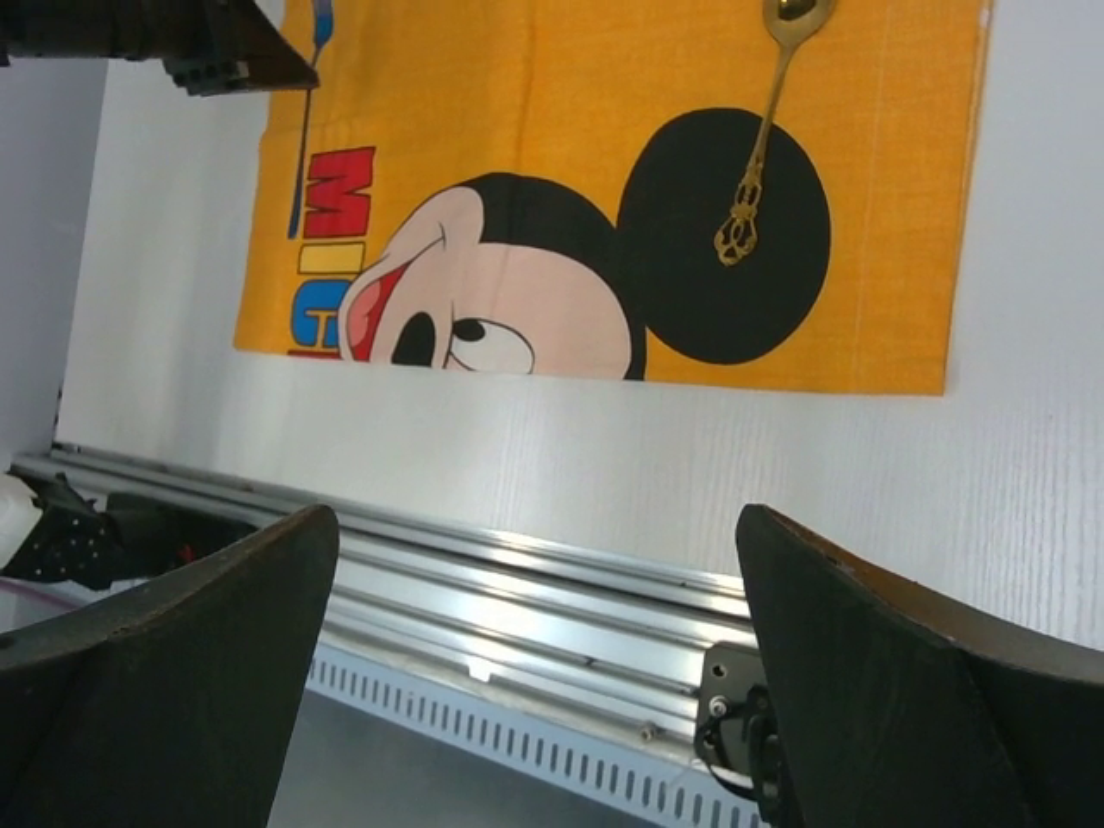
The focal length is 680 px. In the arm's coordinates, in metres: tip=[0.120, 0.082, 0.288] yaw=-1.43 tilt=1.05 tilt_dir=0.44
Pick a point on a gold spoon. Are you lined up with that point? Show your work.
Gold spoon: at (730, 242)
Going straight down, the gripper lands at: (755, 500)
Offset right in the picture ~ -0.010 m
Offset up in the picture ~ 0.159 m
Picture right, in the arm's axes = (cos(yaw), sin(yaw)) = (cos(-1.43), sin(-1.43)) = (0.140, -0.990)
Picture up, in the arm's axes = (-sin(yaw), cos(yaw)) = (0.990, 0.140)
Move = offset right * picture right + offset up * picture up = -0.010 * (0.140, -0.990) + 0.159 * (0.990, 0.140) = (0.156, 0.032) m
Target = tip + move = (0.120, 0.082) + (0.156, 0.032) = (0.276, 0.114) m
Length of the move = sqrt(0.156**2 + 0.032**2) = 0.159 m
Lined up (within 0.02 m)? 0.159 >= 0.02, so no
